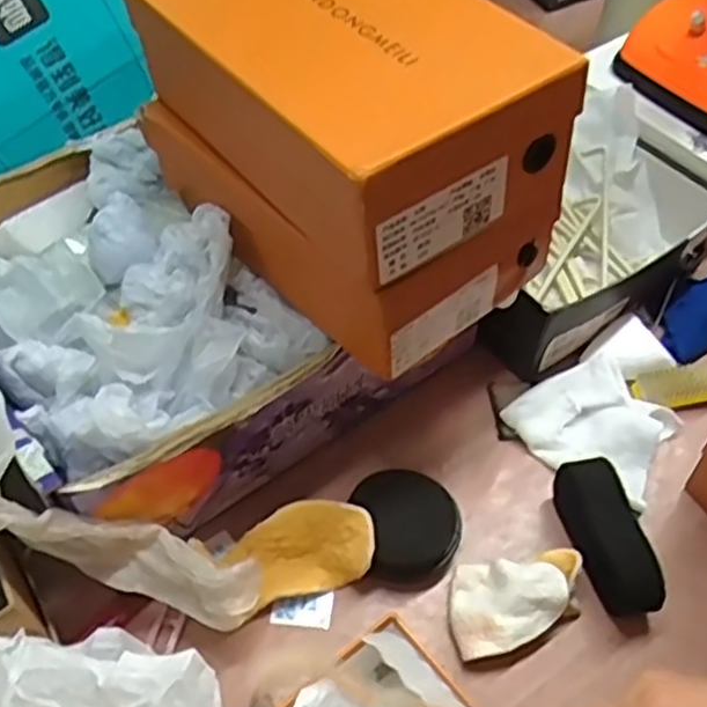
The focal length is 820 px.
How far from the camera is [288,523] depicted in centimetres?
62.6

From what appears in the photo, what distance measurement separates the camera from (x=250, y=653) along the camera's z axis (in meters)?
0.606

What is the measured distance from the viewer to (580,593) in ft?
2.027

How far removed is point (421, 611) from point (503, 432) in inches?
7.15

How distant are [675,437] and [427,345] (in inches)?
11.12

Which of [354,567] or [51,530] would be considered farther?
[354,567]

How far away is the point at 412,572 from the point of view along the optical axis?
2.022 ft

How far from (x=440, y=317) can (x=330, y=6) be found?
21.4 centimetres

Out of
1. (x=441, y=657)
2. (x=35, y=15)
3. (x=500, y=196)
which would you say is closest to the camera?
(x=500, y=196)

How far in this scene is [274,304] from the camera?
631mm

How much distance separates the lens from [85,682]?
481 millimetres

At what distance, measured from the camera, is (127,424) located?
1.776 feet

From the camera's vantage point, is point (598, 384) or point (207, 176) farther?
point (598, 384)

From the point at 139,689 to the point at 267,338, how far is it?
26.1 centimetres

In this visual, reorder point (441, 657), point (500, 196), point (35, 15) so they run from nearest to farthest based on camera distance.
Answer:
point (500, 196) < point (441, 657) < point (35, 15)

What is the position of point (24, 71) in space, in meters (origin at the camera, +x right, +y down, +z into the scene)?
(-0.259, -0.222, 0.688)

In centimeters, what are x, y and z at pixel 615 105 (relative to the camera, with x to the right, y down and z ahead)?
(26.3, -24.8, 83.4)

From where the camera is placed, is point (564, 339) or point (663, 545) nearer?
point (663, 545)

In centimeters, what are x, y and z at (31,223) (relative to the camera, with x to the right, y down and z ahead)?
(-26.2, -10.4, 70.0)

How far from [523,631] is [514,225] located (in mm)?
295

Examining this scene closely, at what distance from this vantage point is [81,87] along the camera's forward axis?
72.2 cm

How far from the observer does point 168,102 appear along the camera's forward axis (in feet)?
2.113

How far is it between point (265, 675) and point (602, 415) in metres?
0.361
